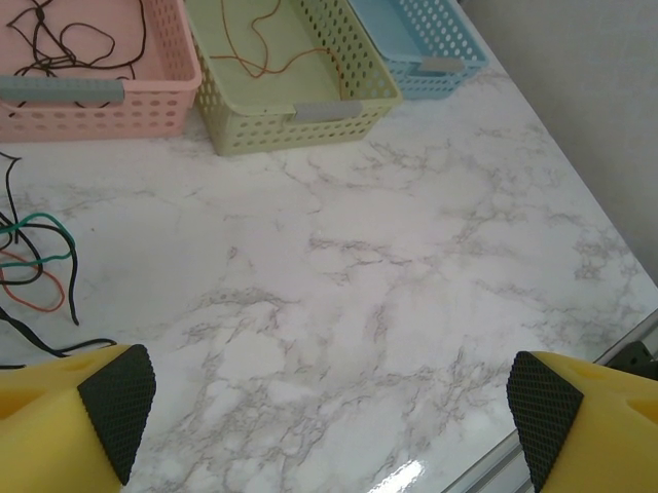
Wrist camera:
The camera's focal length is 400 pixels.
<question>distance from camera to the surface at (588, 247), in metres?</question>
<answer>0.618 metres.</answer>
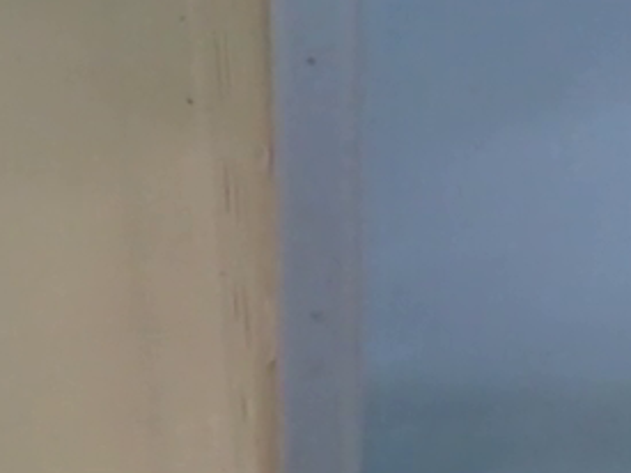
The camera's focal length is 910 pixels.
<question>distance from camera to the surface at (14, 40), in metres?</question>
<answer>0.137 metres.</answer>
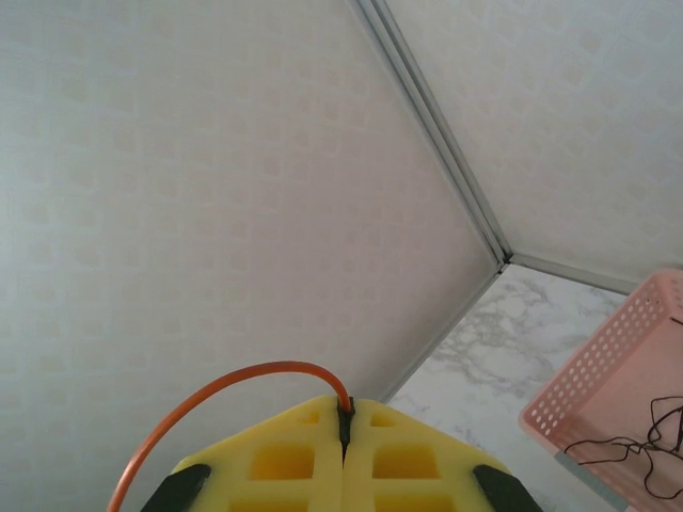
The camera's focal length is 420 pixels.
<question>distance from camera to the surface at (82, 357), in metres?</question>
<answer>0.568 metres.</answer>
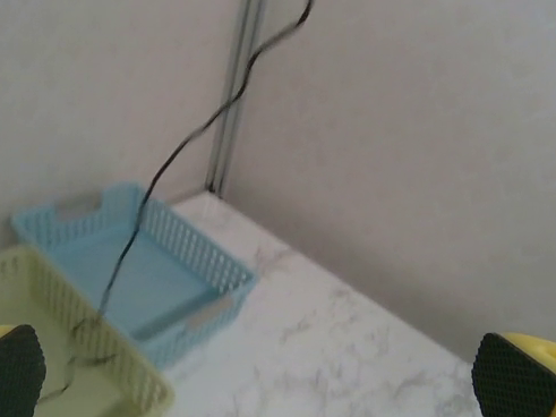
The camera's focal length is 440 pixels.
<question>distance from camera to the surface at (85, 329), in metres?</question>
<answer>0.509 metres.</answer>
